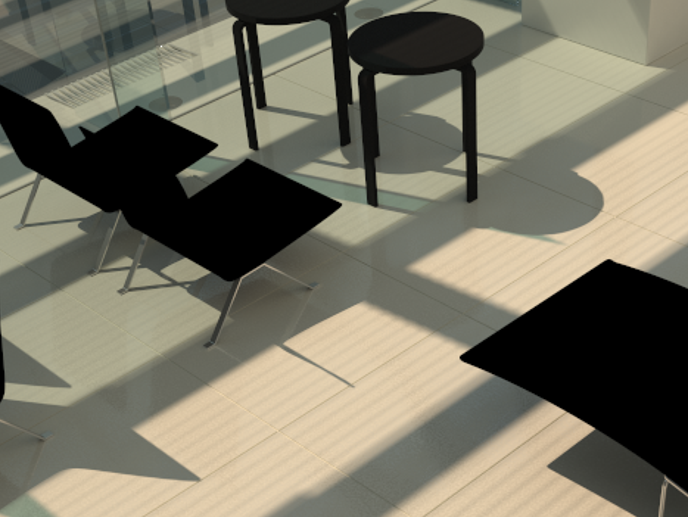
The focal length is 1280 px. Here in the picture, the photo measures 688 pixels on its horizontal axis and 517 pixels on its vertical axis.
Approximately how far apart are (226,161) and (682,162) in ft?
8.21

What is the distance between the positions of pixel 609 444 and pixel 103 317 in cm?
251

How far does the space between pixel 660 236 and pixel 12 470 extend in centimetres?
330

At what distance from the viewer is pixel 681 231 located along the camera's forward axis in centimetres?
645

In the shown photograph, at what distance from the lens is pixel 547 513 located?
4820mm

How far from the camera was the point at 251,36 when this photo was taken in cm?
772

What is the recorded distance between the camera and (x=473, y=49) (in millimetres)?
6539

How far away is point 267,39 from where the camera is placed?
823 cm

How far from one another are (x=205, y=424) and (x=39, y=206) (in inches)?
87.6

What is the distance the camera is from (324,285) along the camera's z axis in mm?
6291

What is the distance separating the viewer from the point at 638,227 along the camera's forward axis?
6514 mm

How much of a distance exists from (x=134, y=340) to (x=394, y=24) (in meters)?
2.15

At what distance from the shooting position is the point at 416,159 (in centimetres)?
728

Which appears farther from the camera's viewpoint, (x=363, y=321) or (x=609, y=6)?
(x=609, y=6)

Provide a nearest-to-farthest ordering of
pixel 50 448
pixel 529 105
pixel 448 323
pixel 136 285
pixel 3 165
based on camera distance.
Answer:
pixel 50 448 → pixel 448 323 → pixel 136 285 → pixel 3 165 → pixel 529 105

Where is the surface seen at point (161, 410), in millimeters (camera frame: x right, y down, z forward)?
(-790, 654, 5554)

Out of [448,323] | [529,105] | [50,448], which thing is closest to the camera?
[50,448]

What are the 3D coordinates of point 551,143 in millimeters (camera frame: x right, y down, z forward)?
(1153, -620, 7322)

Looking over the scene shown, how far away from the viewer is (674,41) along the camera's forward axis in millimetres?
8177

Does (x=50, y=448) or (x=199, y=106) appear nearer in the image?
(x=50, y=448)

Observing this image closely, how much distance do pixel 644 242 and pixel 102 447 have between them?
283 centimetres

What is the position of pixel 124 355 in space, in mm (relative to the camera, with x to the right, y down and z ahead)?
(-1002, 447, 5922)
